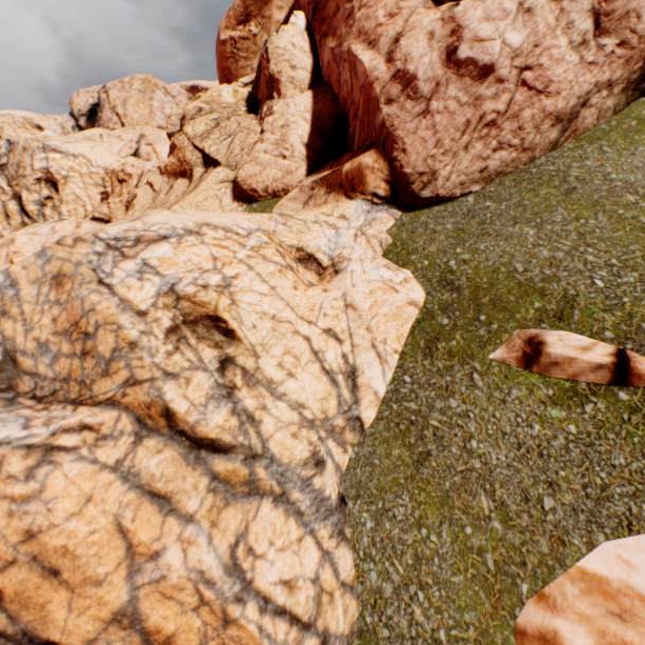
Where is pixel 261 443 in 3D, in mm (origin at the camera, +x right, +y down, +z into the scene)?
(-555, 1096, 3051)

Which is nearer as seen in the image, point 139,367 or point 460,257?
point 139,367

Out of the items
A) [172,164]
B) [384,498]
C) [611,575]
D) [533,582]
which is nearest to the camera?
[611,575]

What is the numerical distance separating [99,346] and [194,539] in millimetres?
1686

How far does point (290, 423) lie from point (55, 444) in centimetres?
182

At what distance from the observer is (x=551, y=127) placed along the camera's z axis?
4.55 metres

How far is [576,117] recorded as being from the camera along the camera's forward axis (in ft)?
14.9

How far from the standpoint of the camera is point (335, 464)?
342 centimetres

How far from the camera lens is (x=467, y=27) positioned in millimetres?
4578

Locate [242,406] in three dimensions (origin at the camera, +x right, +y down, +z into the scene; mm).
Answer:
(-717, 753, 3009)

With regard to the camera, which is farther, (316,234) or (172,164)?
(172,164)

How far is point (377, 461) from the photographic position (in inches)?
135

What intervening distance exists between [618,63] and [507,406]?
488cm

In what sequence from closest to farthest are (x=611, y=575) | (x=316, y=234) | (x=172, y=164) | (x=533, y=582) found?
(x=611, y=575) < (x=533, y=582) < (x=316, y=234) < (x=172, y=164)

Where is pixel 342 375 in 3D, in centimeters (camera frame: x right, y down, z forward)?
(22, 59, 375)

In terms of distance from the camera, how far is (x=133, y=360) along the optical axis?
8.87 ft

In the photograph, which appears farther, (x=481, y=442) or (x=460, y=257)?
(x=460, y=257)

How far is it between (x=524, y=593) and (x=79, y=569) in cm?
326

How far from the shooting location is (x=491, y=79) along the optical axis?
4622 mm

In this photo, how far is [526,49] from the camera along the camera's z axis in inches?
179

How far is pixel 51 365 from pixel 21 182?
45.9 meters

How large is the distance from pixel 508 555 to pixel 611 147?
4893 mm

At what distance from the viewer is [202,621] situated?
97.3 inches
